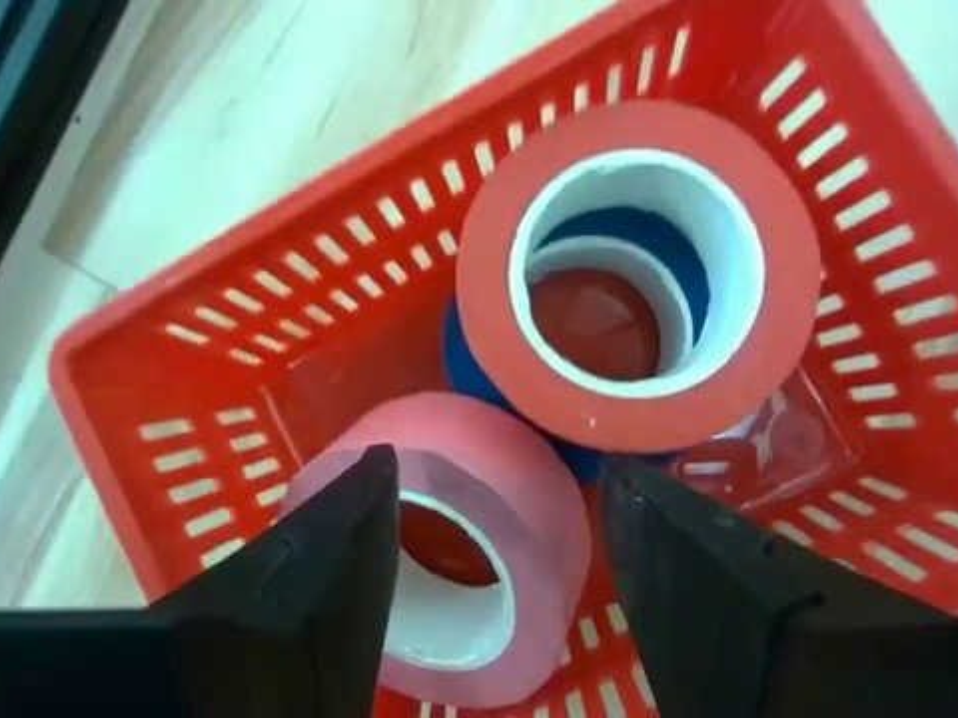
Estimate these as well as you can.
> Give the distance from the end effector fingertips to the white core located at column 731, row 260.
5.8 cm.
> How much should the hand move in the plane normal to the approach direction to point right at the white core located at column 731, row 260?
Right by 4.3 cm, then up by 3.3 cm.
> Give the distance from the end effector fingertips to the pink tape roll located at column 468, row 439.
1.0 cm.
